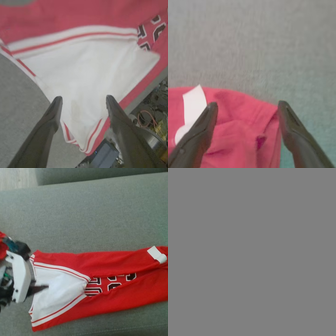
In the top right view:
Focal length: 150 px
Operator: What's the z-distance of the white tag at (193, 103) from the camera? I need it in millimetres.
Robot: 155
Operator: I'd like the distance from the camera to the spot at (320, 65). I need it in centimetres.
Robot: 17.2
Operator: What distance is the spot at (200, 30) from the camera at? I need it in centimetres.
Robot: 21.5
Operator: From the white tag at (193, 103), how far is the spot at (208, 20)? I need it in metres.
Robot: 0.132
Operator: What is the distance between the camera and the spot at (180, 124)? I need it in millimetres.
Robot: 149
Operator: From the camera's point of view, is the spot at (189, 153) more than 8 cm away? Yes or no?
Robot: No.
